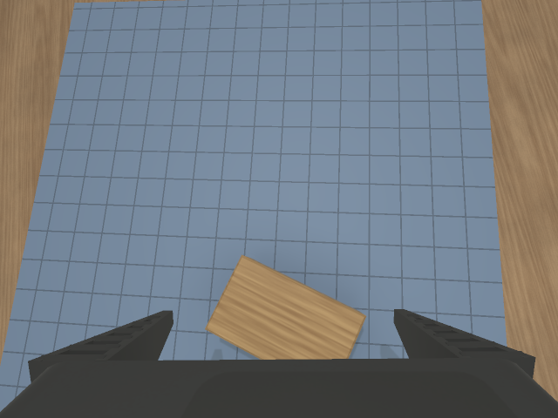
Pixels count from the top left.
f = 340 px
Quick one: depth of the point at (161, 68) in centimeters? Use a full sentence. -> Looking through the camera, the point at (161, 68) is about 25.7 cm away.
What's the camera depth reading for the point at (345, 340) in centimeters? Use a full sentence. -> The point at (345, 340) is at a depth of 17.6 cm.
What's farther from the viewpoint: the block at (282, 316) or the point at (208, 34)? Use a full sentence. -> In this photo, of the block at (282, 316) and the point at (208, 34), the more distant one is the point at (208, 34).
